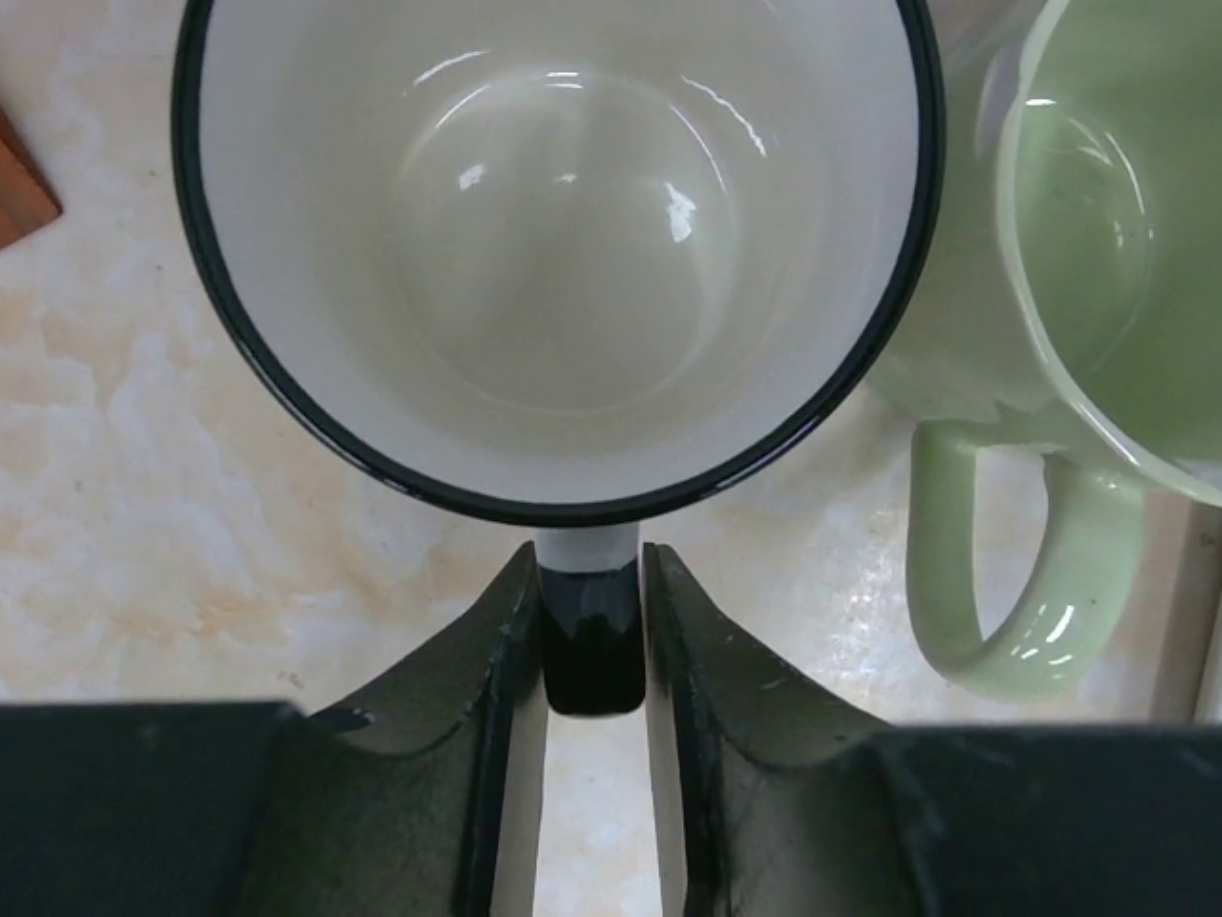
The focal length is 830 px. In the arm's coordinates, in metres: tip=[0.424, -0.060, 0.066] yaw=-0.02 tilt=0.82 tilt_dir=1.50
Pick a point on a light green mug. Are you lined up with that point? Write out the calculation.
Light green mug: at (1146, 329)
Going straight down, the gripper lands at: (595, 565)
Offset right in the image ≈ 0.119 m
Offset up in the image ≈ 0.045 m
Image right, in the arm's axes = (cos(yaw), sin(yaw)) = (cos(-0.02), sin(-0.02)) = (1.000, -0.020)
Image up, in the arm's axes = (-sin(yaw), cos(yaw)) = (0.020, 1.000)
Move = offset right * image right + offset up * image up = 0.119 * (1.000, -0.020) + 0.045 * (0.020, 1.000) = (0.120, 0.043) m
New position = tip + move = (0.424, -0.060) + (0.120, 0.043) = (0.544, -0.017) m
Length of the move = sqrt(0.120^2 + 0.043^2) = 0.127 m
Lined up (within 0.02 m)? 0.127 >= 0.02, so no
